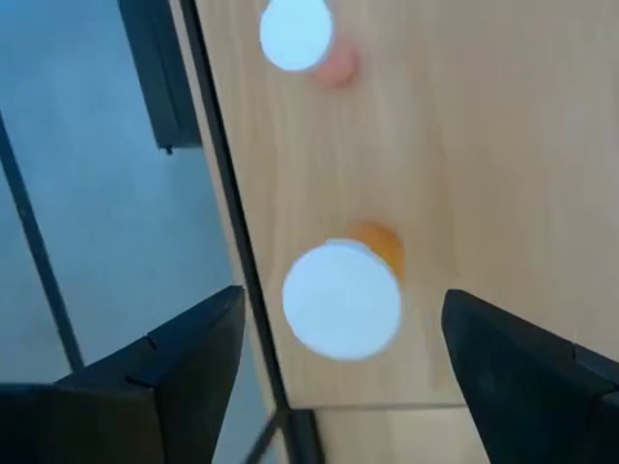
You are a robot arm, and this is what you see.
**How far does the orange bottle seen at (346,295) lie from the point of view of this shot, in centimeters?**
about 15.1cm

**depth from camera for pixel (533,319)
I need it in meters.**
about 0.197m

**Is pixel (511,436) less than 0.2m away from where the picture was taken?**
yes

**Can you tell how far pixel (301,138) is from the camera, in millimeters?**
about 210mm

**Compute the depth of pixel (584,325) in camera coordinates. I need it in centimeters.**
about 19.1cm

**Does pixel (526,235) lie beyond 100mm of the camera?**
yes

